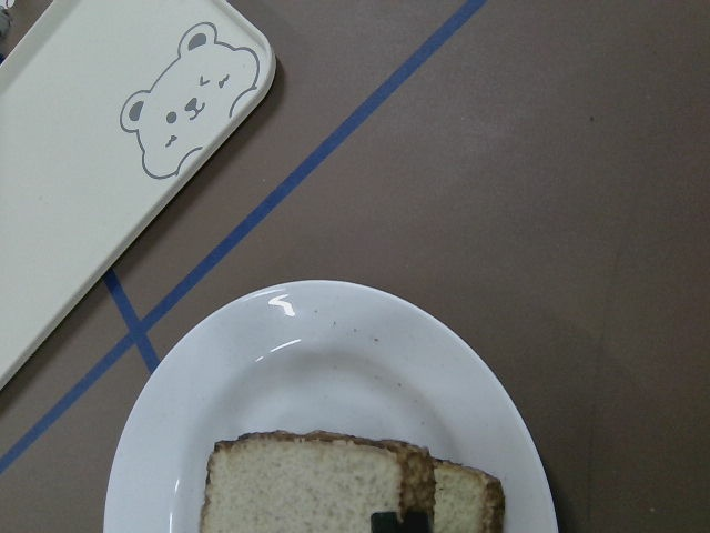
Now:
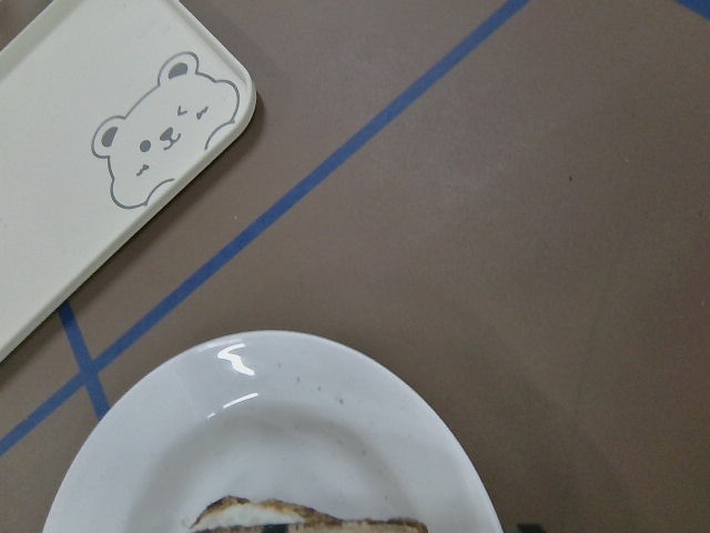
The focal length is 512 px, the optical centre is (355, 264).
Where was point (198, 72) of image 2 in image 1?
[216, 42]
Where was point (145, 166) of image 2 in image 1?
[173, 136]
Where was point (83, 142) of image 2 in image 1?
[112, 118]
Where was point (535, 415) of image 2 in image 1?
[562, 343]
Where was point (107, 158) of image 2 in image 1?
[135, 131]
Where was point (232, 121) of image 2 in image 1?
[254, 87]
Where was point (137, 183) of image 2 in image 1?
[166, 154]
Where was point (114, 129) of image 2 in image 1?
[140, 103]
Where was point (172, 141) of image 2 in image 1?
[197, 111]
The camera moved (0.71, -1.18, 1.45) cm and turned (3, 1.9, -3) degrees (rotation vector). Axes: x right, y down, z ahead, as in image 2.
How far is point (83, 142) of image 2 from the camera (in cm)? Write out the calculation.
In image 1: (112, 118)
Lens distortion: small
Corrected for the turn = (112, 118) rotated by (-3, -1.9, 3) degrees = (102, 132)
Shift in x = 102 - 83 = 19 px
Pixels from centre = 102 - 355 = -253 px
Depth = (focal length · move right - pixels from centre · move ahead) / shift = (512 · 0.71 - (-253) · 1.45) / 19 = (363.52 - (-366.85)) / 19 = 730.37 / 19 = 38.4 cm
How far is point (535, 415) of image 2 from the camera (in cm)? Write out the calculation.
In image 1: (562, 343)
Lens distortion: small
Corrected for the turn = (562, 343) rotated by (-3, -1.9, 3) degrees = (539, 380)
Shift in y = 380 - 415 = -35 px
Pixels from centre = 380 - 264 = 116 px
Depth = (focal length · move down - pixels from centre · move ahead) / shift = (512 · (-1.18) - 116 · 1.45) / (-35) = (-604.16 - 168.2) / (-35) = -772.36 / (-35) = 22.1 cm
